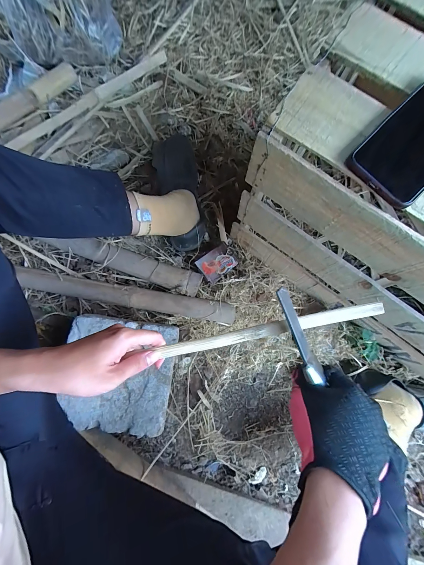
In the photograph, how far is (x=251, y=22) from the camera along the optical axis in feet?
2.216

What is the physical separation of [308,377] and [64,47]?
2.753 feet

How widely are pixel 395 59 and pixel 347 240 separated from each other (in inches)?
8.12

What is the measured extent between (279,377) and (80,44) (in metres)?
0.905

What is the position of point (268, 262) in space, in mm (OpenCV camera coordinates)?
(134, -47, 566)

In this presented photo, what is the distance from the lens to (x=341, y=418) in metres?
0.245

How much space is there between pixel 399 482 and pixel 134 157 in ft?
2.765

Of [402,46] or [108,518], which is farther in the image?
[108,518]

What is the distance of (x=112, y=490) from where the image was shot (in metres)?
0.329

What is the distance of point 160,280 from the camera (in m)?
0.535

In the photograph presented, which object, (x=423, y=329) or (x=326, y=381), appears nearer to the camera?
(x=326, y=381)

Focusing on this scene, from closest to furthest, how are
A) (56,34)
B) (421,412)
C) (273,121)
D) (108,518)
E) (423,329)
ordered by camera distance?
1. (273,121)
2. (108,518)
3. (423,329)
4. (421,412)
5. (56,34)

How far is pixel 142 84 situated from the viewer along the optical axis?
65.2cm

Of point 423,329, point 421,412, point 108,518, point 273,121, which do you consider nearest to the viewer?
point 273,121

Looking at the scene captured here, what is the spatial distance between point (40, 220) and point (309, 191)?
39.4cm

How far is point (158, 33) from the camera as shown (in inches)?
25.77

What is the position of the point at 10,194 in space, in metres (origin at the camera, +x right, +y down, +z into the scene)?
(-0.278, -0.121, 0.328)

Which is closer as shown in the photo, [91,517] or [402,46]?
[402,46]

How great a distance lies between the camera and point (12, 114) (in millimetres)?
578

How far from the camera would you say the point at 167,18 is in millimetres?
653

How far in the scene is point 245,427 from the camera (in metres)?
0.518

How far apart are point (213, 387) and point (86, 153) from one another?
0.631m

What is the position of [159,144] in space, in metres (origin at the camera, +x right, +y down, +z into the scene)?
(-0.141, -0.371, 0.639)
